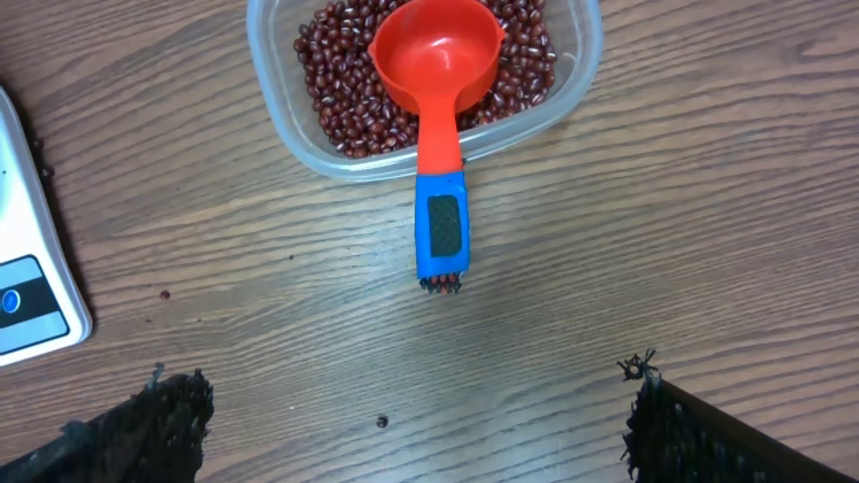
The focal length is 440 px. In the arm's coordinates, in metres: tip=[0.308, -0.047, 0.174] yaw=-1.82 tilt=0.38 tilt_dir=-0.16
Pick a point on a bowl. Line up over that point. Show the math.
Bowl: at (270, 54)
Going straight down, the gripper lands at: (438, 280)
Offset right in the image ≈ -0.079 m
Offset up in the image ≈ 0.117 m
Image right, in the arm's axes = (cos(yaw), sin(yaw)) = (cos(-1.82), sin(-1.82)) = (-0.247, -0.969)
Image up, in the arm's axes = (-sin(yaw), cos(yaw)) = (0.969, -0.247)
Move = offset right · image right + offset up · image up = -0.079 · (-0.247, -0.969) + 0.117 · (0.969, -0.247) = (0.133, 0.048) m
Goal = tip + move = (0.308, -0.047) + (0.133, 0.048) = (0.441, 0.001) m
Distance to move = √(0.133² + 0.048²) = 0.141 m
Lined up before the move (within 0.02 m)? 0.141 ≥ 0.02, so no
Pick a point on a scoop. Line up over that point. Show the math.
Scoop: at (439, 35)
Going straight down, the gripper lands at: (438, 280)
Offset right in the image ≈ 0.001 m
Offset up in the image ≈ 0.139 m
Image right, in the arm's axes = (cos(yaw), sin(yaw)) = (cos(-1.82), sin(-1.82)) = (-0.247, -0.969)
Image up, in the arm's axes = (-sin(yaw), cos(yaw)) = (0.969, -0.247)
Move = offset right · image right + offset up · image up = 0.001 · (-0.247, -0.969) + 0.139 · (0.969, -0.247) = (0.134, -0.035) m
Goal = tip + move = (0.308, -0.047) + (0.134, -0.035) = (0.442, -0.082) m
Distance to move = √(0.134² + (-0.035)²) = 0.138 m
Lined up before the move (within 0.02 m)? 0.138 ≥ 0.02, so no
